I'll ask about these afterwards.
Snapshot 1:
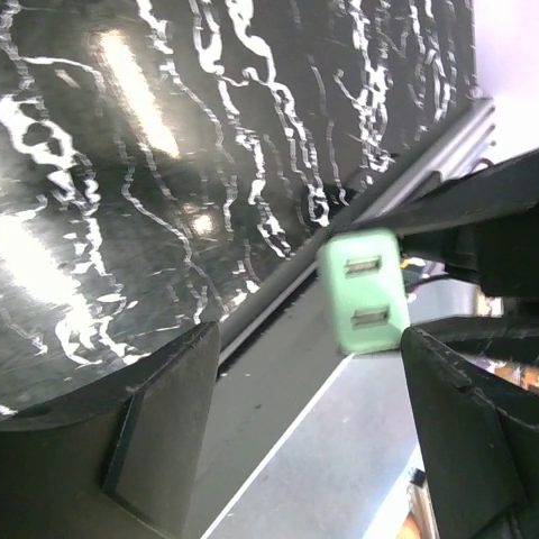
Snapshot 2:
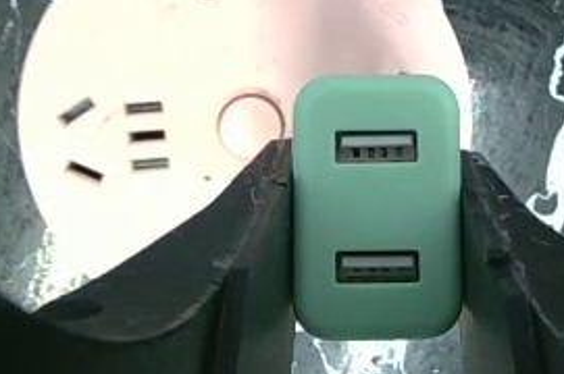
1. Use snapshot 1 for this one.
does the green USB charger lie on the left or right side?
Right
